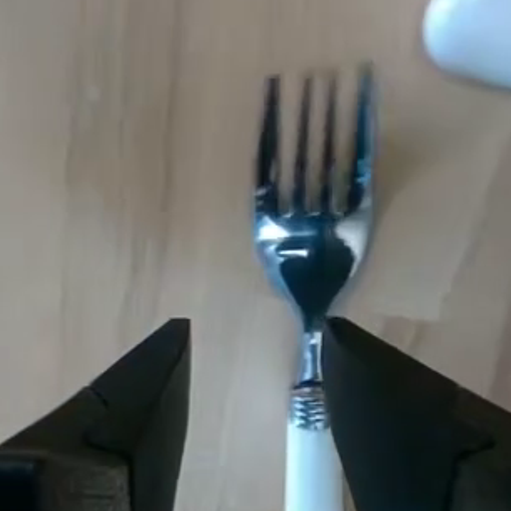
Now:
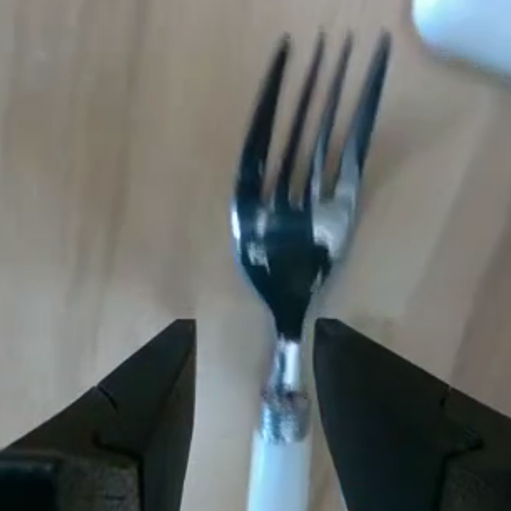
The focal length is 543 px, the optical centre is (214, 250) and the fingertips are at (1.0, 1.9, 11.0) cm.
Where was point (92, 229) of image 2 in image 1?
[143, 236]
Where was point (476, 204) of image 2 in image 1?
[506, 209]
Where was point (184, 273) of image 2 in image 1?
[226, 274]
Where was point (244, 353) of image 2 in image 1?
[278, 348]
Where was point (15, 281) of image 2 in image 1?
[80, 284]
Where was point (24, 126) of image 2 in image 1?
[81, 153]
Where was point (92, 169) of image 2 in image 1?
[140, 186]
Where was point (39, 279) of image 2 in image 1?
[99, 282]
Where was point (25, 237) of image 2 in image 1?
[87, 247]
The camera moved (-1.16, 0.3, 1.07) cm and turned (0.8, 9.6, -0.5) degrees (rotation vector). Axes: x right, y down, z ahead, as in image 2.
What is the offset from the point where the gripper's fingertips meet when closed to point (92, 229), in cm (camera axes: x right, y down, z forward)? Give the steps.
Match in image 1: (143, 236)
Lens distortion: small
Corrected for the turn = (143, 236) rotated by (-0.8, -9.6, 0.5) degrees = (48, 242)
Parallax in x = 48 - 92 = -44 px
Pixels from centre = 48 - 214 = -166 px
Depth = (focal length × move right - pixels from centre × move ahead) / parallax = (543 × (-1.16) - (-166) × 1.07) / (-44) = (-629.88 - (-177.62)) / (-44) = -452.26 / (-44) = 10.3 cm
Right of the camera = (x - centre x) × depth / focal length = (92 - 214) × 10.3 / 543 = -2.3 cm
Down from the camera = (y - centre y) × depth / focal length = (229 - 250) × 10.3 / 543 = -0.4 cm
From the fingertips = (right, down, depth) - fingertips = (-2.3, -0.4, 10.3) - (1.0, 1.9, 11.0) = (-3.3, -2.3, -0.7) cm
Would closing now pinch that exact spot? no
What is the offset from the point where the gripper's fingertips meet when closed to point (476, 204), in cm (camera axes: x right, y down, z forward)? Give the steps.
Match in image 1: (506, 209)
Lens distortion: small
Corrected for the turn = (506, 209) rotated by (-0.8, -9.6, 0.5) degrees = (398, 221)
Parallax in x = 398 - 476 = -78 px
Pixels from centre = 398 - 214 = 184 px
Depth = (focal length × move right - pixels from centre × move ahead) / parallax = (543 × (-1.16) - 184 × 1.07) / (-78) = (-629.88 - 196.88) / (-78) = -826.76 / (-78) = 10.6 cm
Right of the camera = (x - centre x) × depth / focal length = (476 - 214) × 10.6 / 543 = 5.1 cm
Down from the camera = (y - centre y) × depth / focal length = (204 - 250) × 10.6 / 543 = -0.9 cm
From the fingertips = (right, down, depth) - fingertips = (5.1, -0.9, 10.6) - (1.0, 1.9, 11.0) = (4.1, -2.8, -0.4) cm
Would closing now pinch that exact spot? no
